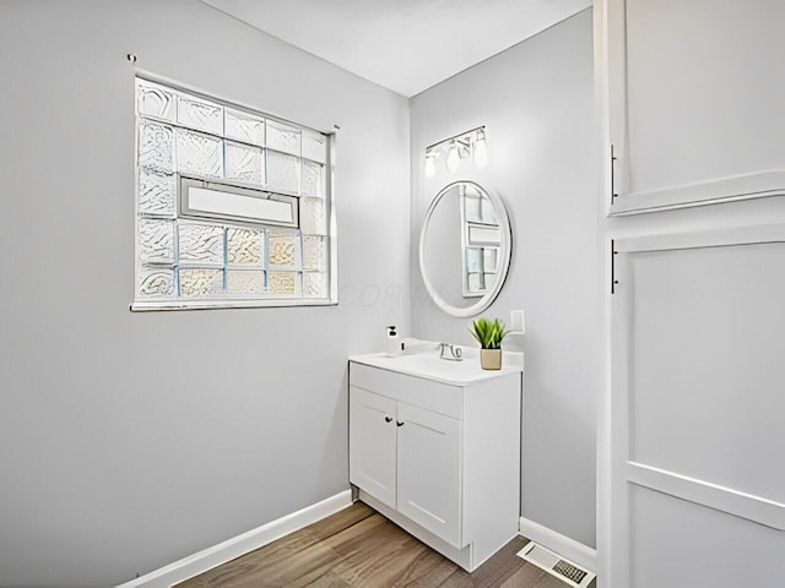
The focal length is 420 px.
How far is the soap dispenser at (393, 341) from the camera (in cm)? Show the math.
Opposite edges: (392, 325), (395, 356)
Actual size ≈ 19.0 cm
Apparent size = sqrt((395 - 392)^2 + (356 - 325)^2) = 31 px
Depth = focal length * actual size / apparent size = 420 * 19.0 / 31 = 257.4 cm
